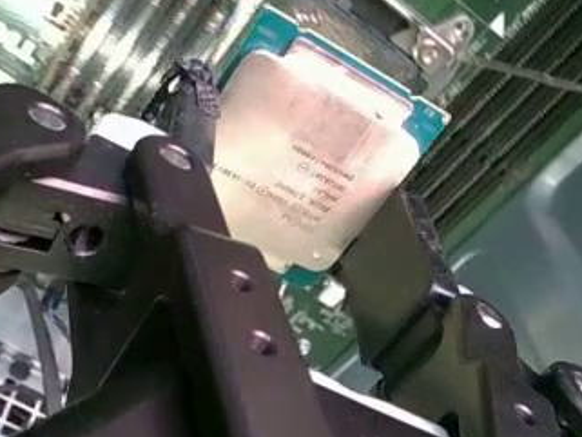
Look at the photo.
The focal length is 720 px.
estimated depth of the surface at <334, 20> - 246 mm
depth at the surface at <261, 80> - 142 mm
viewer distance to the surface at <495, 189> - 285 mm
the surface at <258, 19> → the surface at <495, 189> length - 171 mm
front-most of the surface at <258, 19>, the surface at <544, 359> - The surface at <258, 19>
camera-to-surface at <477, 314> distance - 127 mm
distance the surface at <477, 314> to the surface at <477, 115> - 156 mm
